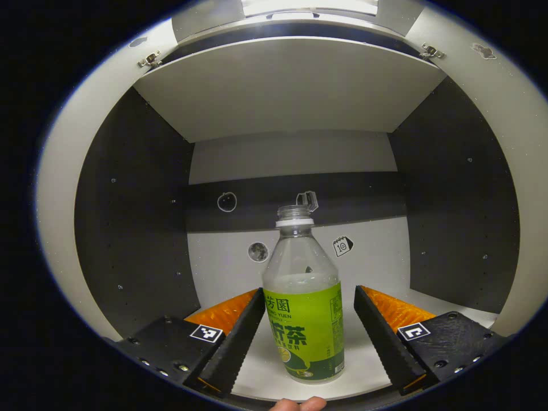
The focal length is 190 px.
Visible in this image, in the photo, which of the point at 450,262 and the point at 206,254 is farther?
the point at 206,254

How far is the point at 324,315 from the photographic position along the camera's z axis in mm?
100

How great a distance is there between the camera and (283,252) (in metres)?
0.128

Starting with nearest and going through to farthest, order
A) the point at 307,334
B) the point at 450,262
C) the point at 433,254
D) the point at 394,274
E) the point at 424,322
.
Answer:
the point at 424,322
the point at 307,334
the point at 450,262
the point at 433,254
the point at 394,274

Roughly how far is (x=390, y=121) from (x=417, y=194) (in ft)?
0.614

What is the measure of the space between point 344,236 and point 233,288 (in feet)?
0.822

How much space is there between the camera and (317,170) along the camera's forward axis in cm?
34.7

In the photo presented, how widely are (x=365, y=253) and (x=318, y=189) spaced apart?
17.1 cm

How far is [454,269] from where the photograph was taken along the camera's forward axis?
163mm

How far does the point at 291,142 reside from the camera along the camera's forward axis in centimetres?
36.1

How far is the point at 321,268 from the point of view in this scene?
0.381 feet

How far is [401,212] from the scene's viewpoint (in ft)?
1.052

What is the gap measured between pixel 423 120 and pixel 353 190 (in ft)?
0.707

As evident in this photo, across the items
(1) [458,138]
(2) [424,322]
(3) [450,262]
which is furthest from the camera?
(3) [450,262]

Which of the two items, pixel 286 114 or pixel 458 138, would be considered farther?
pixel 286 114

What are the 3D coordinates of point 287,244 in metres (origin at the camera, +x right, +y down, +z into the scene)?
(0.009, 0.032, 0.132)

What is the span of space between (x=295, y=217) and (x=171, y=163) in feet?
0.958

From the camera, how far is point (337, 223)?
1.080ft

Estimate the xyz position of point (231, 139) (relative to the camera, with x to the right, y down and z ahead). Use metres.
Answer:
(-0.099, -0.161, 0.375)

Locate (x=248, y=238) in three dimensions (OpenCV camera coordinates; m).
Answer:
(-0.050, 0.068, 0.339)

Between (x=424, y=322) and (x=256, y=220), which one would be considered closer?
(x=424, y=322)

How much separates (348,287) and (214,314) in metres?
0.302

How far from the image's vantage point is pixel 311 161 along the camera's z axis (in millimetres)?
351
